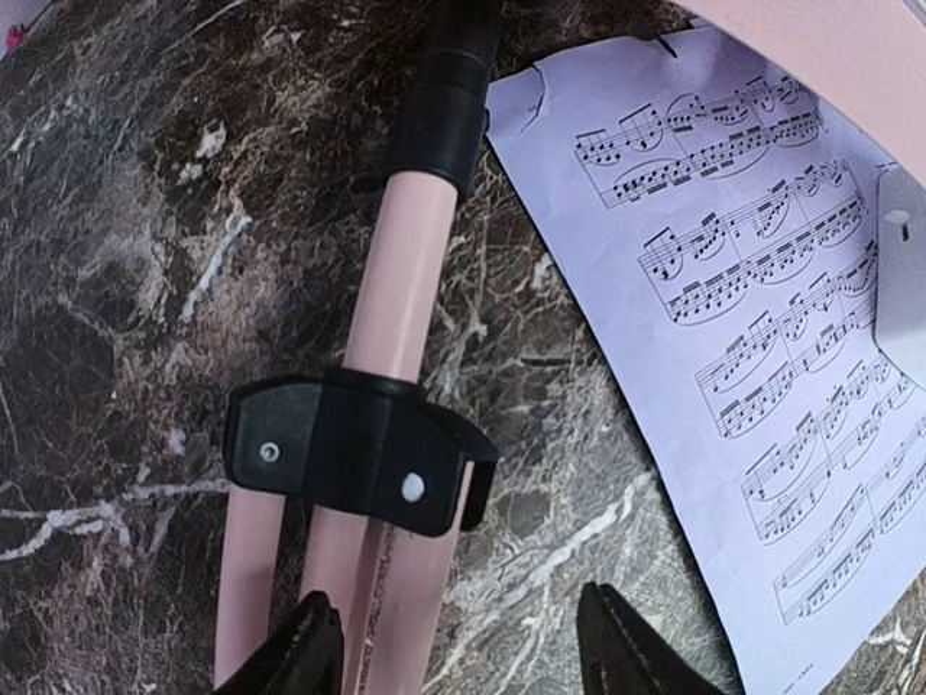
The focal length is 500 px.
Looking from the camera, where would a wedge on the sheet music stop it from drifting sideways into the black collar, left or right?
left
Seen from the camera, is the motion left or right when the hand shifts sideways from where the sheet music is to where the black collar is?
left
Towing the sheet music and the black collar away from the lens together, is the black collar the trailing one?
yes
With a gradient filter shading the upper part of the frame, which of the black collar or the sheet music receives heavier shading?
the sheet music
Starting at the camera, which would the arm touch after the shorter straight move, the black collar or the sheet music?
the black collar
